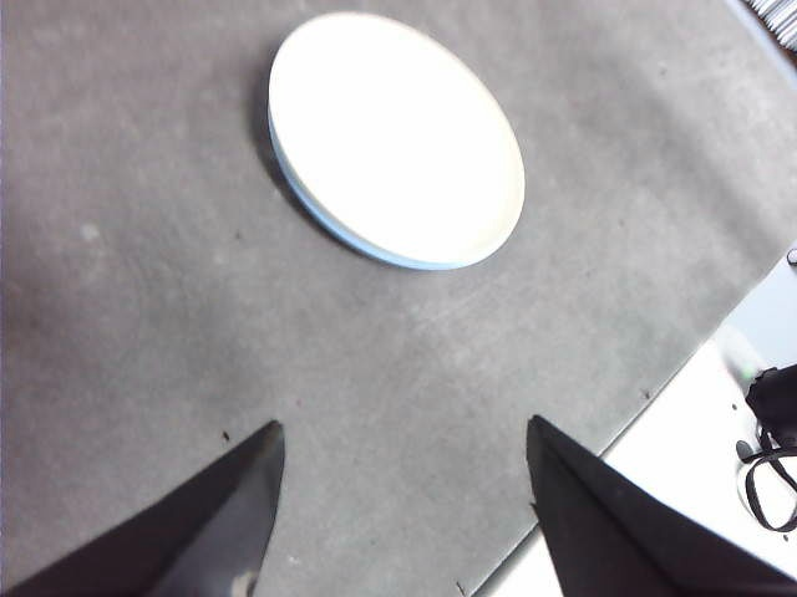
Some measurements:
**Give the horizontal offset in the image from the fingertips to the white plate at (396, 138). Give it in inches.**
0.4 inches to the left.

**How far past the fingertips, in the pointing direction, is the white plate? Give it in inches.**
14.1 inches.

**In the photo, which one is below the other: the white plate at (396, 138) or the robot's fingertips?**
The robot's fingertips.

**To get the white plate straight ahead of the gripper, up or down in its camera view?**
Up.

